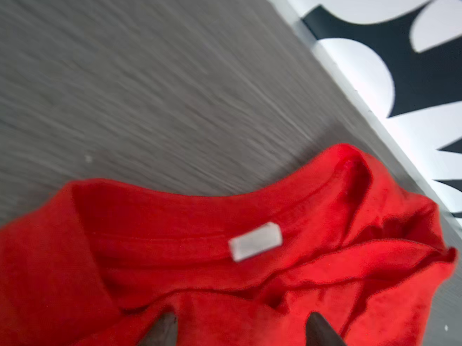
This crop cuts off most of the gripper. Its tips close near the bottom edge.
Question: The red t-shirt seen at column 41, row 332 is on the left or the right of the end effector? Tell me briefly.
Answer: Hmm, left.

